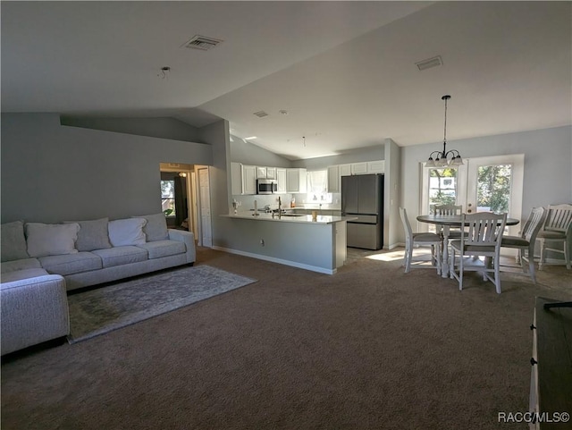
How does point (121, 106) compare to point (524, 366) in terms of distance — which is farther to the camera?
point (121, 106)

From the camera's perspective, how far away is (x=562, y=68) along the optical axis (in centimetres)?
315

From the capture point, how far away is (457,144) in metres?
5.79

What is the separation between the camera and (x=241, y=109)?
519cm

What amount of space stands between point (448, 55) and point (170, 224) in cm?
876

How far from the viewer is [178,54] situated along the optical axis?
9.43 feet

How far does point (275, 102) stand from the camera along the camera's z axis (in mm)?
4727

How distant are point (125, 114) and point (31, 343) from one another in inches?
165

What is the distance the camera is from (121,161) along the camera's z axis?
5.04 metres

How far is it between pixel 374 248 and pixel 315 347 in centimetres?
420

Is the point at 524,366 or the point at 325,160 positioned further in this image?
the point at 325,160

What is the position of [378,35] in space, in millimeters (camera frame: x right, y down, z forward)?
(974, -1892, 2852)

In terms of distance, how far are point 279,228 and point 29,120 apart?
4.17 metres

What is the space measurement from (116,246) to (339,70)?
4.36 metres

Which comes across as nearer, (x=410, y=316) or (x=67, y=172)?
(x=410, y=316)

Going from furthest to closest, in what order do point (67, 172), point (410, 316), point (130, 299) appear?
point (67, 172)
point (130, 299)
point (410, 316)

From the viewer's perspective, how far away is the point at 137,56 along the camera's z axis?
278 cm

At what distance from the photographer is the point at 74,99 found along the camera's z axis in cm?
377

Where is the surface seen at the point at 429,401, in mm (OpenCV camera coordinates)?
(908, 1183, 1715)

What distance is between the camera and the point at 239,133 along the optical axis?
269 inches

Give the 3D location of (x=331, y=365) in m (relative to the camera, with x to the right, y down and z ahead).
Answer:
(0.35, 1.16, 2.10)

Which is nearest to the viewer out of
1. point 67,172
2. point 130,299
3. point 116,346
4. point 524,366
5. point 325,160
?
point 524,366

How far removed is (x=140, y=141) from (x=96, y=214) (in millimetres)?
1586
